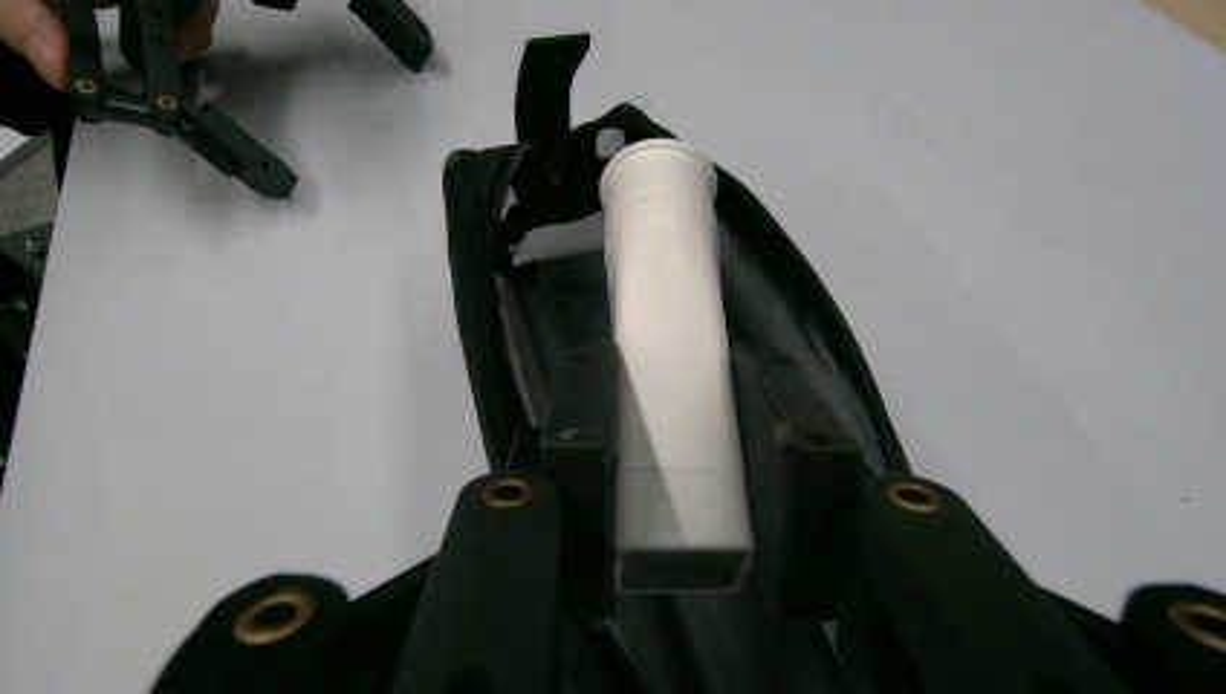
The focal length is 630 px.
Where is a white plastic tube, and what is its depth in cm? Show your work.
Position in the image: (666, 331)
Edge pixels: (619, 367), (728, 362)
Size in pixels = sqrt((728 - 619)**2 + (367 - 362)**2) = 109 px
True size ~ 1.7 cm
Depth = focal length * true size / size in pixels = 630 * 1.7 / 109 = 9.8 cm
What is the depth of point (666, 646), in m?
0.163
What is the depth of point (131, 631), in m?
0.173
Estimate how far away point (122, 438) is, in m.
0.206
